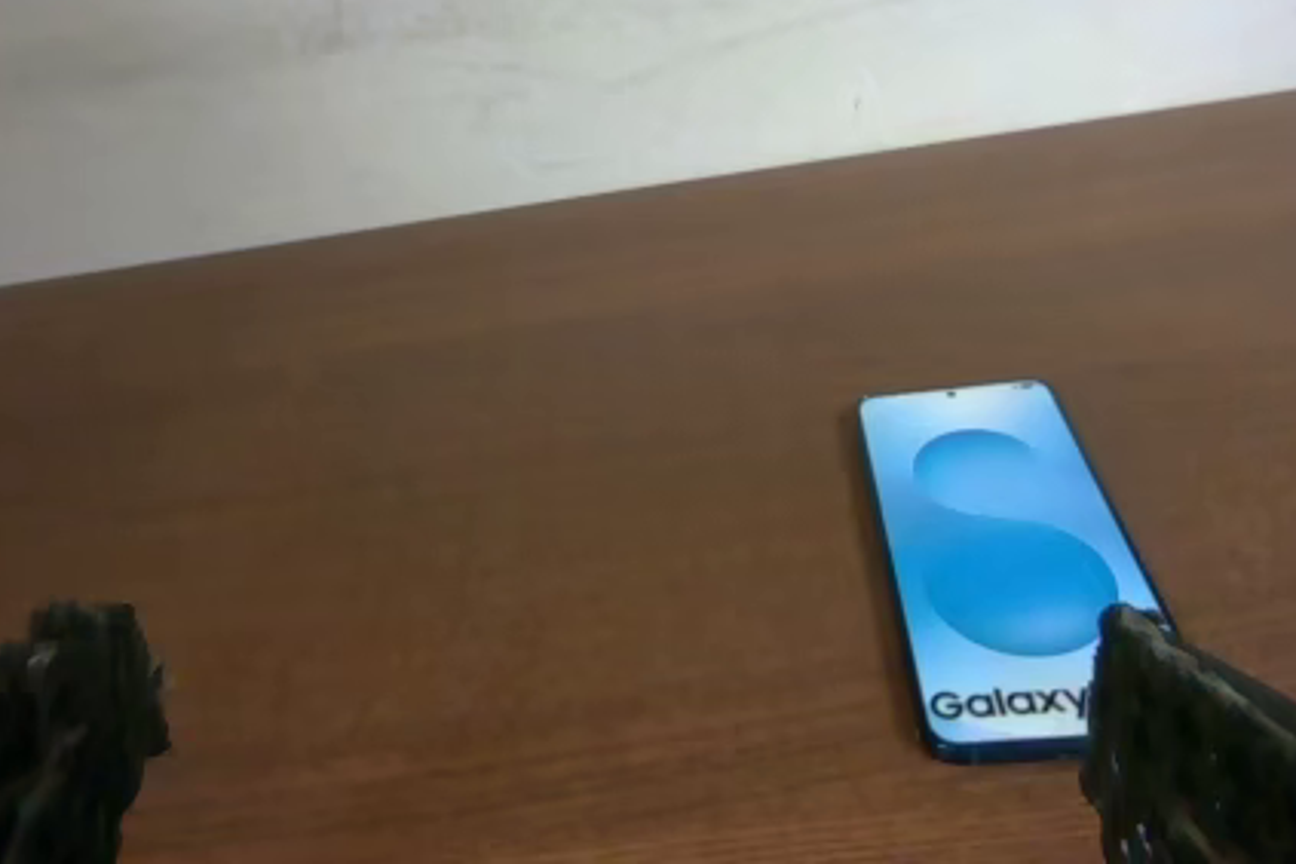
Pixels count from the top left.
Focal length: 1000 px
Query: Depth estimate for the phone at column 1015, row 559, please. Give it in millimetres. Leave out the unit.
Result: 313
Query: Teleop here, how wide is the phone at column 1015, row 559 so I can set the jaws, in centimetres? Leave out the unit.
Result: 7.5
